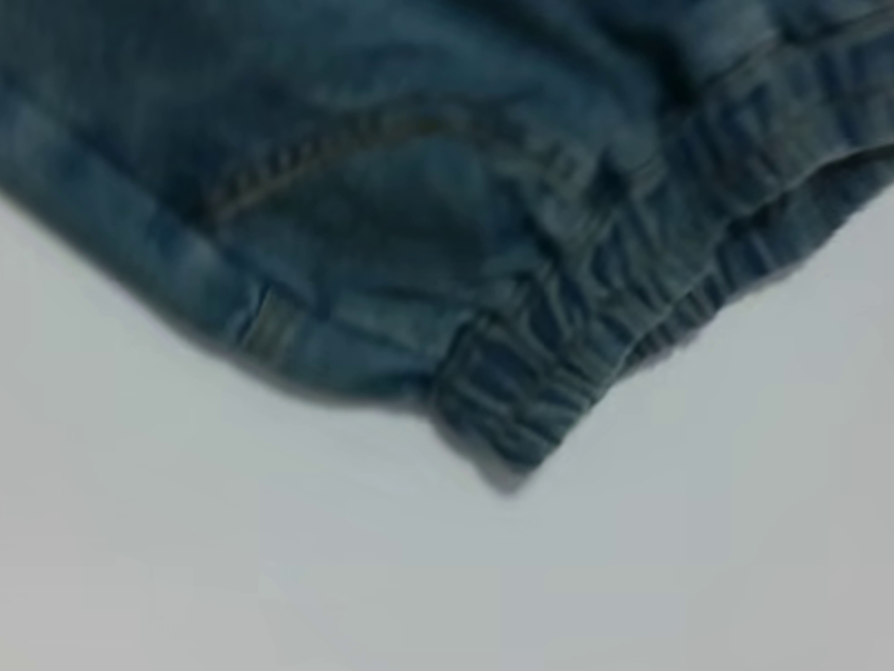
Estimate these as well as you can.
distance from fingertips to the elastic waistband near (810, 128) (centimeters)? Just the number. 32.4
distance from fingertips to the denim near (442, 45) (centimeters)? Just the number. 23.8
